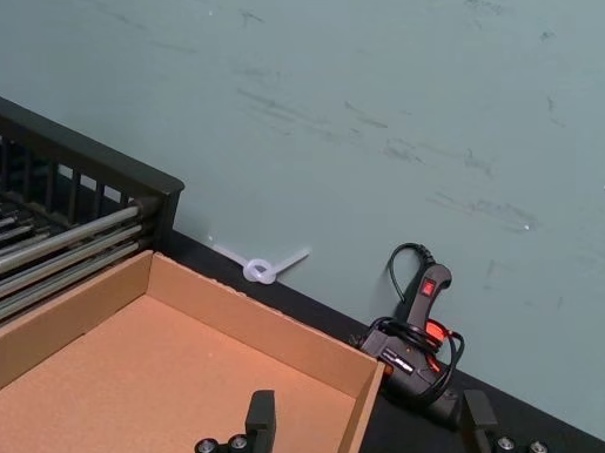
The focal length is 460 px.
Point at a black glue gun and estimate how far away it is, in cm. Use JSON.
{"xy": [405, 340], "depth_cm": 35.6}
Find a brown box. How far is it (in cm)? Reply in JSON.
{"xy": [100, 387], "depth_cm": 28.1}
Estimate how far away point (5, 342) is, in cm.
24.5
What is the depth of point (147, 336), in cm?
33.2
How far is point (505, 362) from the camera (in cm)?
41.2
